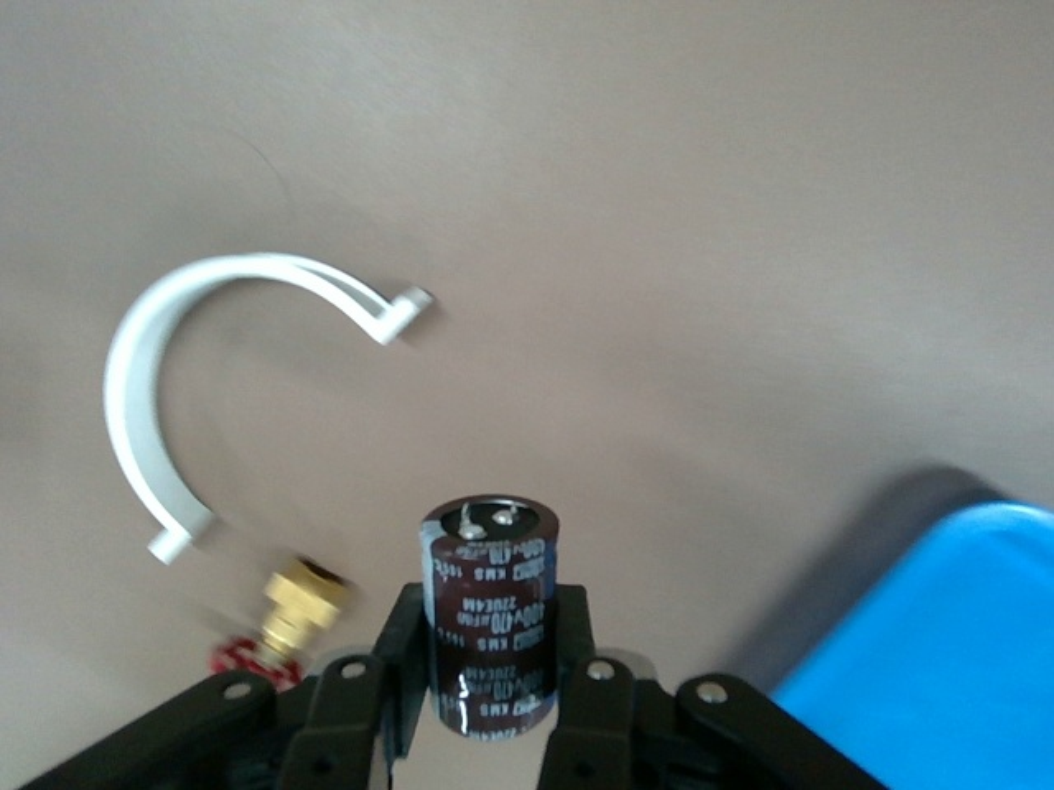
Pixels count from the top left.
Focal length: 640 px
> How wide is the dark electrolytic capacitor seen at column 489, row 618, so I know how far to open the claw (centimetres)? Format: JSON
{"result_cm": 2.7}
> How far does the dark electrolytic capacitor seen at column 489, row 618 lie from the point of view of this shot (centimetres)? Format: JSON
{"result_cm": 13.0}
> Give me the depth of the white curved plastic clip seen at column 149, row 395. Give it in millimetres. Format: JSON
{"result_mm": 330}
